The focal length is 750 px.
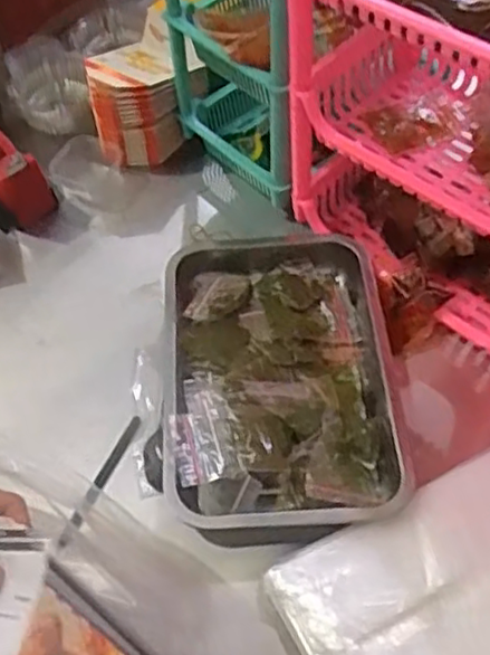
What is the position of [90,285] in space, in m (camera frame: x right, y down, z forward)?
(-0.178, -0.048, 0.852)

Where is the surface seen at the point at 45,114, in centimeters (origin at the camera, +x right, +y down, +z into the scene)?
(-26.3, -27.9, 95.7)

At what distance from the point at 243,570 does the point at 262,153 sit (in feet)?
1.47

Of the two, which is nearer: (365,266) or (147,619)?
(147,619)

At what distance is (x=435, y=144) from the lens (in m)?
0.72

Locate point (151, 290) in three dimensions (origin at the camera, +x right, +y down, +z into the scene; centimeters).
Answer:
(-10.4, -4.1, 82.2)

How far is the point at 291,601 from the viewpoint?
0.61 meters

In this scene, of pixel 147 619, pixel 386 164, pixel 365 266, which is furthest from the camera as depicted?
pixel 365 266

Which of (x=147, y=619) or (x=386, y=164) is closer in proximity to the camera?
(x=147, y=619)

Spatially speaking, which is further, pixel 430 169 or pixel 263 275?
pixel 263 275

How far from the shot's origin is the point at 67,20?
1.21 meters

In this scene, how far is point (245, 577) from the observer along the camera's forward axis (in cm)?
69.6

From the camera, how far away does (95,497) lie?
25.43 inches

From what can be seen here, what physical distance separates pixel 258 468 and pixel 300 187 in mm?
334

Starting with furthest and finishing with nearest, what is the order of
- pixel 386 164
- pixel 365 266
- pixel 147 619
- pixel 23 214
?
1. pixel 23 214
2. pixel 365 266
3. pixel 386 164
4. pixel 147 619

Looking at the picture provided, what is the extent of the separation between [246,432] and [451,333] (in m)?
0.26

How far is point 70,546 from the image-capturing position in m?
0.64

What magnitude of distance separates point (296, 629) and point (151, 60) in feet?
2.26

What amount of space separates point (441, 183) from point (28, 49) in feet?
2.19

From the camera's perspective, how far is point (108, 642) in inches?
20.26

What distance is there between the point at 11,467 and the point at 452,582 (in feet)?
1.18

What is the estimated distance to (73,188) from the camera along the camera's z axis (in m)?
0.92

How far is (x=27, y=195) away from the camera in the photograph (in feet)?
2.90
